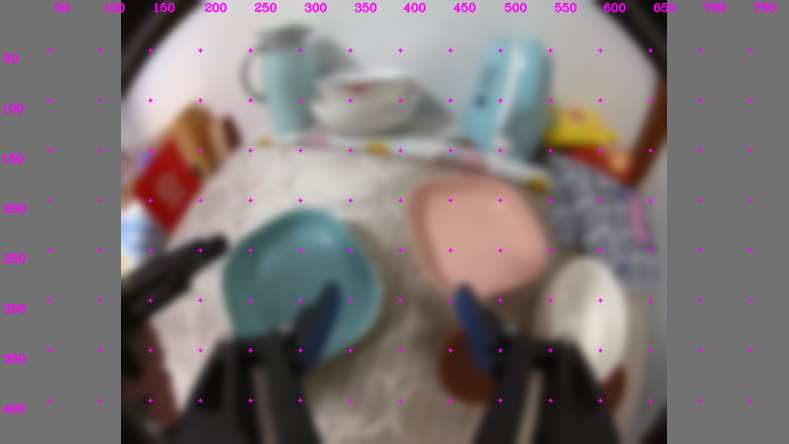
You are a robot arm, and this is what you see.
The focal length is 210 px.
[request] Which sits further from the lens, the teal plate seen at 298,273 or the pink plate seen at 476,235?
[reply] The pink plate is further away.
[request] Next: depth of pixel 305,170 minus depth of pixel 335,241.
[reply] Just about 8.8cm.
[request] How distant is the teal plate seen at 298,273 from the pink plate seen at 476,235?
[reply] 19.5cm or so.
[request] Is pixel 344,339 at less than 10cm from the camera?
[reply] No
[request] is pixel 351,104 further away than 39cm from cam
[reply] No
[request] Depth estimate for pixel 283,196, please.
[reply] About 26.5cm from the camera.
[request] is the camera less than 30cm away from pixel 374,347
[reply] Yes
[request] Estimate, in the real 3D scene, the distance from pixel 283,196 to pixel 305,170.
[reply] About 5.6cm, straight-line.
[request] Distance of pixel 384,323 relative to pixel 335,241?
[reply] Approximately 9.3cm.
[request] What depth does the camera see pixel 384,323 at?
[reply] Looks like 17.5cm.
